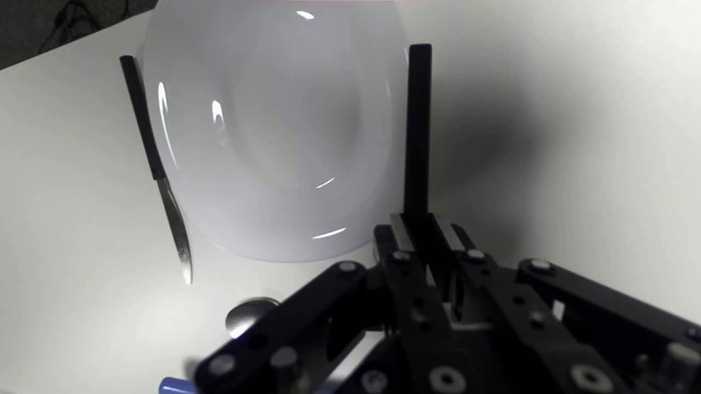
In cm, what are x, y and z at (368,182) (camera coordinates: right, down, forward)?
(1.6, -0.9, 24.9)

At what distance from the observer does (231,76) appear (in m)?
0.30

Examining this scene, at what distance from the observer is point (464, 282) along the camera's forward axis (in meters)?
0.12

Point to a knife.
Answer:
(157, 171)

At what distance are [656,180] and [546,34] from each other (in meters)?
0.10

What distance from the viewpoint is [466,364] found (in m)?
0.07

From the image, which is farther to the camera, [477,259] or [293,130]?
[293,130]

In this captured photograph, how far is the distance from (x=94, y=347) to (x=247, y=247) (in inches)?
13.86

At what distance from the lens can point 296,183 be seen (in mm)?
295

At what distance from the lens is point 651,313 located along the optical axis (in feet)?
0.32

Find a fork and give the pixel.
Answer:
(418, 131)

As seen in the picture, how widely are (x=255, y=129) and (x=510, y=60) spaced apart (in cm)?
18.8

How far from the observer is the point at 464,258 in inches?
4.79

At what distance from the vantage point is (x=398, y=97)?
22.7 centimetres

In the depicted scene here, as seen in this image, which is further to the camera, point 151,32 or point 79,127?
point 79,127

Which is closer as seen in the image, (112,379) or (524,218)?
(524,218)

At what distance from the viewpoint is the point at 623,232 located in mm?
214

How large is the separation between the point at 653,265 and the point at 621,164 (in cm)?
6.1

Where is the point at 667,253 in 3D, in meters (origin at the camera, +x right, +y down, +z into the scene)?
(0.179, 0.032, 0.208)

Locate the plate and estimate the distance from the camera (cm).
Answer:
(285, 126), 28.8 cm
